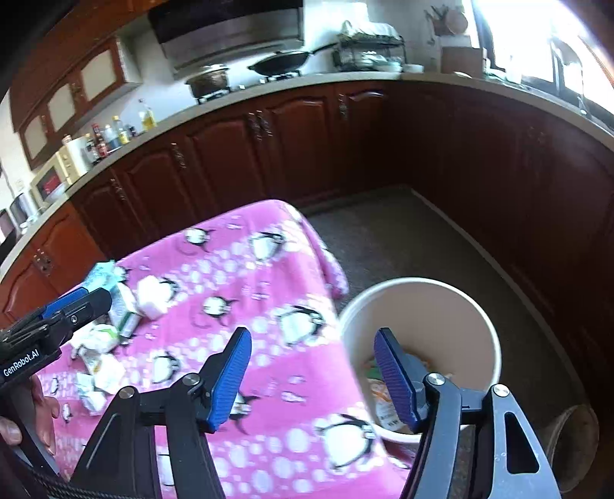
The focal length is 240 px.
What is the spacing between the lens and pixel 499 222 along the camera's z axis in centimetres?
74.0

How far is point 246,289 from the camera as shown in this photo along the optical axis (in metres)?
0.318

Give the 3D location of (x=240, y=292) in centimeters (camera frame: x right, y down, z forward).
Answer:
(-9.6, 2.7, 32.0)

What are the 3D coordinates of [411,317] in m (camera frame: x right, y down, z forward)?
(0.200, 0.088, 0.429)

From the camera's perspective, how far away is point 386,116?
1.054 meters

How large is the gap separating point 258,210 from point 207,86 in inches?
43.42

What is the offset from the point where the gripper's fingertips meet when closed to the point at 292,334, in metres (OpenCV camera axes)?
(-0.020, 0.032, 0.129)

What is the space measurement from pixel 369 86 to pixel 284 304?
123.7cm

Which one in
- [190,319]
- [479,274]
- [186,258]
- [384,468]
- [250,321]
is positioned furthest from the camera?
[479,274]

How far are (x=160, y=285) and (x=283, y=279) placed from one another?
0.226 metres

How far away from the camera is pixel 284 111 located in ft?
3.078

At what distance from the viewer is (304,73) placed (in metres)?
1.211

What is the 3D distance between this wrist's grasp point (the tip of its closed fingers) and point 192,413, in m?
0.081

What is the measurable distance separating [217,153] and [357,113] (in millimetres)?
750

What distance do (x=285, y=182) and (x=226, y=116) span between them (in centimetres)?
48.4

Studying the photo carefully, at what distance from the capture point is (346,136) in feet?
3.609

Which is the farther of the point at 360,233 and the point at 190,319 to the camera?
the point at 360,233

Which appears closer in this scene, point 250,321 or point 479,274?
point 250,321

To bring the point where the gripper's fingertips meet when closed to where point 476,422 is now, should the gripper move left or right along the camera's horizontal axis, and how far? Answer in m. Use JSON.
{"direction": "right", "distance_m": 0.061}

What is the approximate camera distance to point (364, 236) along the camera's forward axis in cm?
118.9

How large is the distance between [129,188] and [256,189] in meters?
0.718

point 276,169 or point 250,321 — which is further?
point 276,169

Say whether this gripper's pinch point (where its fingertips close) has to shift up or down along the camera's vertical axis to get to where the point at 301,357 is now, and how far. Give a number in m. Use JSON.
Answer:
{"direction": "down", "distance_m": 0.052}

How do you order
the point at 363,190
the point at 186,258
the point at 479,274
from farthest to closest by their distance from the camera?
the point at 363,190
the point at 479,274
the point at 186,258

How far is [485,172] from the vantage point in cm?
71.5

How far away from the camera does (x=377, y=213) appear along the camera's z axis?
4.283ft

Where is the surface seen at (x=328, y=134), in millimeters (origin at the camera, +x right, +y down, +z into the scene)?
(102, -715, 1072)
